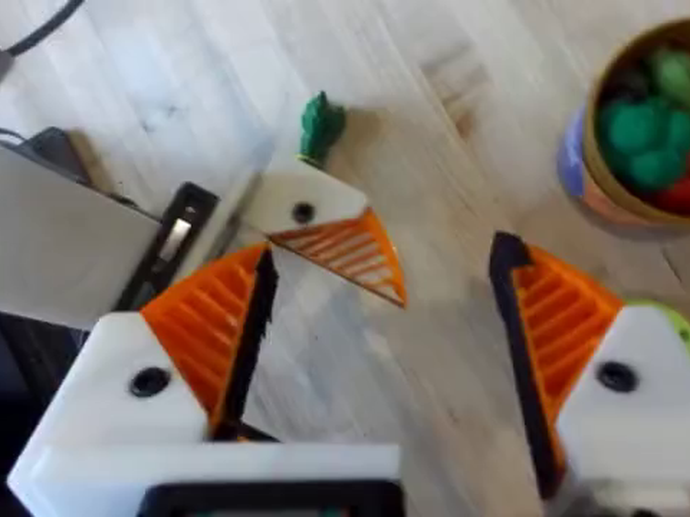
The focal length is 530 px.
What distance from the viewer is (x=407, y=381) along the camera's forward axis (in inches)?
16.62

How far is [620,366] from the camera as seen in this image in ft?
0.340

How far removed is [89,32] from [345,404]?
0.409 meters

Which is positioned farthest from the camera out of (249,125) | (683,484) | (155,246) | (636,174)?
(249,125)

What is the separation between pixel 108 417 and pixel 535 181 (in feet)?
1.253

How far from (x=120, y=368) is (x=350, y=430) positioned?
0.304m

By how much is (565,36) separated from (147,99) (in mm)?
372

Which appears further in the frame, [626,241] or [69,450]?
[626,241]

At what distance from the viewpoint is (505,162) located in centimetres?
43.5

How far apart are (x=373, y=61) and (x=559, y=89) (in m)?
0.162

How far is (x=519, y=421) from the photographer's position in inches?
16.08

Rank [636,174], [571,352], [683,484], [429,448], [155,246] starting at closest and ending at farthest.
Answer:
[683,484], [571,352], [155,246], [636,174], [429,448]

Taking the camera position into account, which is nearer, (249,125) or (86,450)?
(86,450)

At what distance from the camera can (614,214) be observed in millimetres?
370

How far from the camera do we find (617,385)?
0.328ft

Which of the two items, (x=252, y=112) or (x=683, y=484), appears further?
(x=252, y=112)

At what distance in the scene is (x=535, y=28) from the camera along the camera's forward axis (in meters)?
0.446

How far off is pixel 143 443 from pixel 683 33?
0.389 metres

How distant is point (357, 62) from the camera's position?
46.0 centimetres

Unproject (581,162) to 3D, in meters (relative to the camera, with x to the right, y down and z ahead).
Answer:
(0.166, -0.067, 0.361)

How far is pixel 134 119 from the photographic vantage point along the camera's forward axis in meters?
0.479

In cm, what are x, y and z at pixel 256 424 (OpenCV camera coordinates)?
(-7.1, 13.5, 43.4)

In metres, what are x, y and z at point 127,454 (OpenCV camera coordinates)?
(-0.048, 0.044, 0.120)
